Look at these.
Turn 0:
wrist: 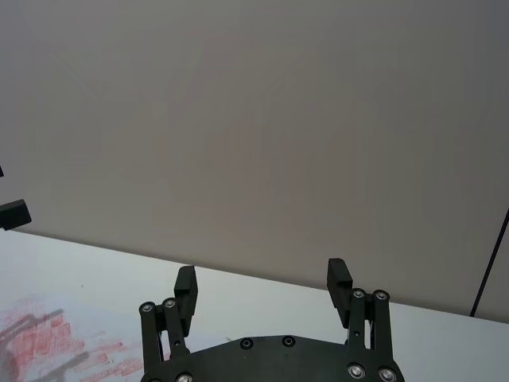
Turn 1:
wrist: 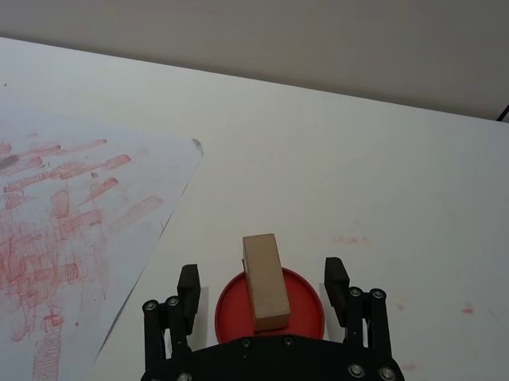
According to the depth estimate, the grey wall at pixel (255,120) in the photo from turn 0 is 358 mm from the camera.
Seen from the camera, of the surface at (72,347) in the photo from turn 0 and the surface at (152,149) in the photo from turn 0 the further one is the surface at (152,149) in the photo from turn 0.
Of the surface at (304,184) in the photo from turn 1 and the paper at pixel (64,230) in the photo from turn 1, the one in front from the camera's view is the paper at pixel (64,230) in the photo from turn 1.
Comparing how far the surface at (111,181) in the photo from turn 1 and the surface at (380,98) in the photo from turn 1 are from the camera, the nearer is the surface at (111,181) in the photo from turn 1.
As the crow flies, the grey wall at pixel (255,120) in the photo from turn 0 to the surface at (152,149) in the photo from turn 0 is 144 mm.
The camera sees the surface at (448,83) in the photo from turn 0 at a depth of 303 mm.
